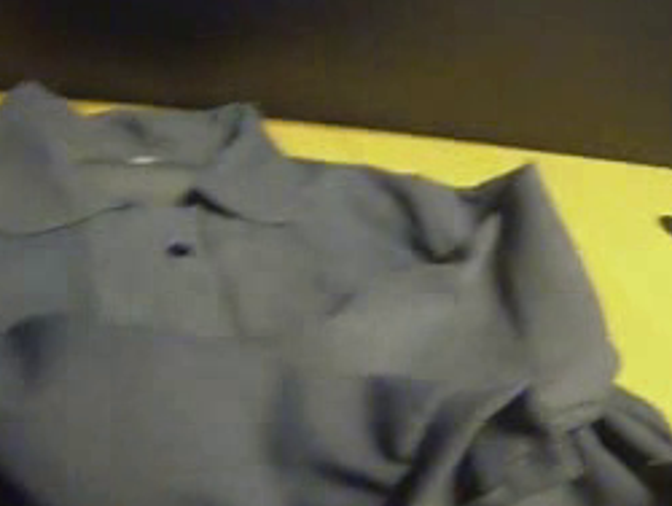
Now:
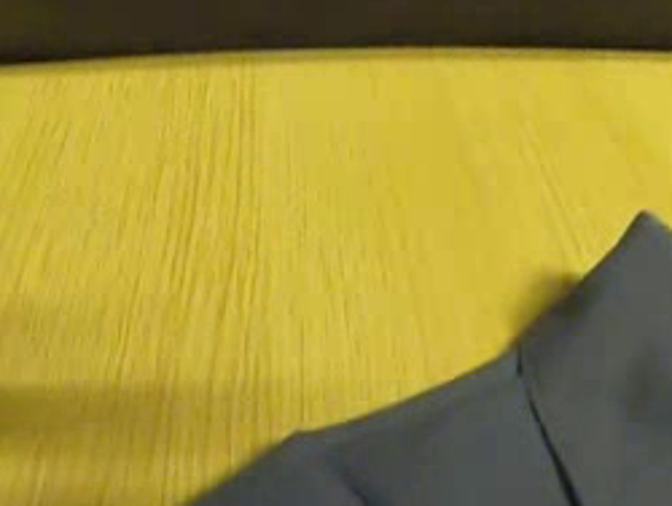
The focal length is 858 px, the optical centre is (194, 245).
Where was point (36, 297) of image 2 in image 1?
out of view
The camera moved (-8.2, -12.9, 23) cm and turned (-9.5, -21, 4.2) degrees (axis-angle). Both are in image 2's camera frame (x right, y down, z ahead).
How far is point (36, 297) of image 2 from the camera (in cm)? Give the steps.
In image 1: out of view, so can't triangulate
Estimated depth ≈ 28.2 cm
